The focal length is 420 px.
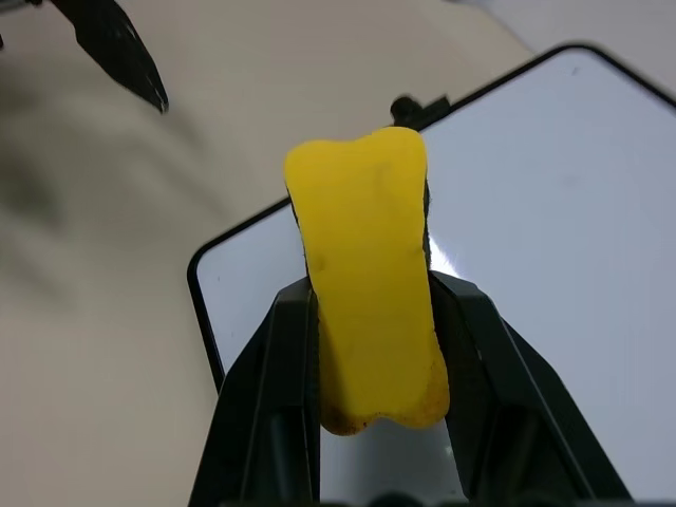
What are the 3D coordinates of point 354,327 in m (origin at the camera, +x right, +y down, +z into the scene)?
(0.004, 0.015, 0.085)

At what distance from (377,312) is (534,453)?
1.44 inches

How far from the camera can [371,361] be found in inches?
3.31

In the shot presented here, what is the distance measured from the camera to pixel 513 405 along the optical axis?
0.061 metres

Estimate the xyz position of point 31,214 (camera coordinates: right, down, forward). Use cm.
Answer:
(-17.4, -2.2, 23.7)

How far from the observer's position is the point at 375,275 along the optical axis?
0.087m

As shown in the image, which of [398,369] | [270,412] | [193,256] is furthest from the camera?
[193,256]

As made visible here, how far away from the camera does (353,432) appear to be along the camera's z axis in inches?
3.32

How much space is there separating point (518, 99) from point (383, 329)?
0.433 ft

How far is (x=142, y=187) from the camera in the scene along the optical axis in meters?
0.233

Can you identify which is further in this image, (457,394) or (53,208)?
(53,208)

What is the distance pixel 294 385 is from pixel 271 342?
0.033 ft

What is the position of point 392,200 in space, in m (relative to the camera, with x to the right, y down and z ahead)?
(0.013, -0.012, 0.092)

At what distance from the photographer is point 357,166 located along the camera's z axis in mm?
95

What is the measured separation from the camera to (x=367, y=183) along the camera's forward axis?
0.094 meters

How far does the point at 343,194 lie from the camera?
3.68 inches

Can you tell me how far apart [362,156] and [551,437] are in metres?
0.066

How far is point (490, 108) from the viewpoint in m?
0.169

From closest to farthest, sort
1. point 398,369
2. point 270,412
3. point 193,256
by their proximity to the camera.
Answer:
point 270,412 < point 398,369 < point 193,256

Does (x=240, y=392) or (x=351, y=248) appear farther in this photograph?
(x=351, y=248)

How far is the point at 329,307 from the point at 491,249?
8.1cm

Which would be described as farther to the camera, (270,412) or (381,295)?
(381,295)
